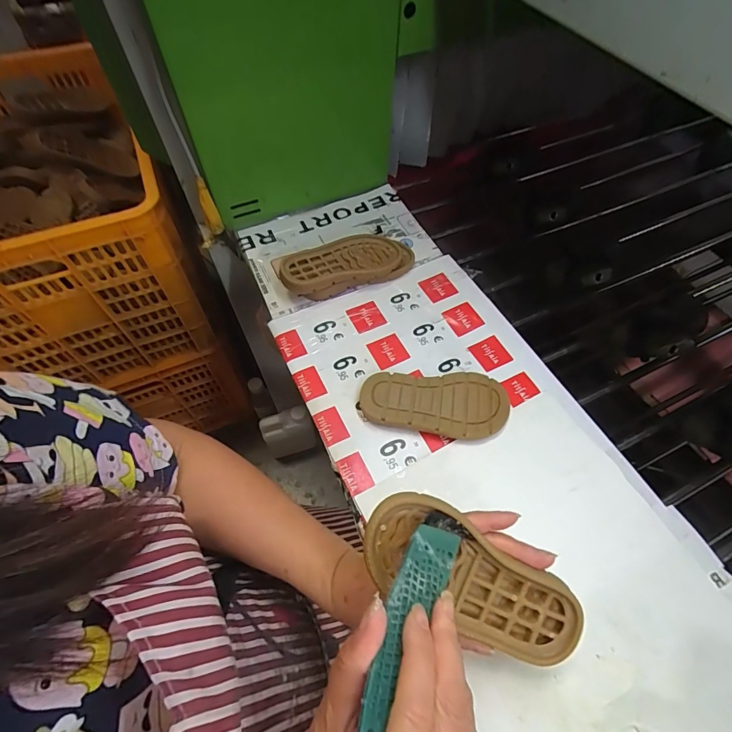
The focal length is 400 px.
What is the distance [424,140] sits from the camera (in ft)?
2.006

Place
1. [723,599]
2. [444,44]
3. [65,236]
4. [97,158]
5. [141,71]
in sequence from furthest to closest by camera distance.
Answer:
[97,158] → [65,236] → [444,44] → [141,71] → [723,599]

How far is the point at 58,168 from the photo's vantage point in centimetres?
84.7

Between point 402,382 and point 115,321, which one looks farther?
point 115,321

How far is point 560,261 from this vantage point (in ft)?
1.879

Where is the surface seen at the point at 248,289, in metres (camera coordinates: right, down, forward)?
(-0.202, -0.131, 0.681)

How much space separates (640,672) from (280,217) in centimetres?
63.4

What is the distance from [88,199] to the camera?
2.653 ft

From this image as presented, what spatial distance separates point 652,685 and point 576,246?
0.530m

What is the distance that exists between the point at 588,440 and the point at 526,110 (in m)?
0.632

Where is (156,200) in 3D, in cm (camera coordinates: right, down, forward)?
(-33.4, -26.3, 63.2)

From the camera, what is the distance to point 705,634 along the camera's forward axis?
0.321 metres

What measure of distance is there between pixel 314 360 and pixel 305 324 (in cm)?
5.1

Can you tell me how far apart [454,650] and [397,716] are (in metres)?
0.042

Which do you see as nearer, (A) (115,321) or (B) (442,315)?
(B) (442,315)

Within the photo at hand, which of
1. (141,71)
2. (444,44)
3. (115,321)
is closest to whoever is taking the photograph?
(141,71)

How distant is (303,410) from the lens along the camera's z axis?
1.073 metres

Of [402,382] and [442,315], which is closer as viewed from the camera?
[402,382]

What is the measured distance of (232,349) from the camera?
988mm

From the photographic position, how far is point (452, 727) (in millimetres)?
169

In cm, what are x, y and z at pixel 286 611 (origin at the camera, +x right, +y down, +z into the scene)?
(-7.1, 22.1, 35.6)

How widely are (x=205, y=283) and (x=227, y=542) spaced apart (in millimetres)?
650

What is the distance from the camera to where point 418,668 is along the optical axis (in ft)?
0.583
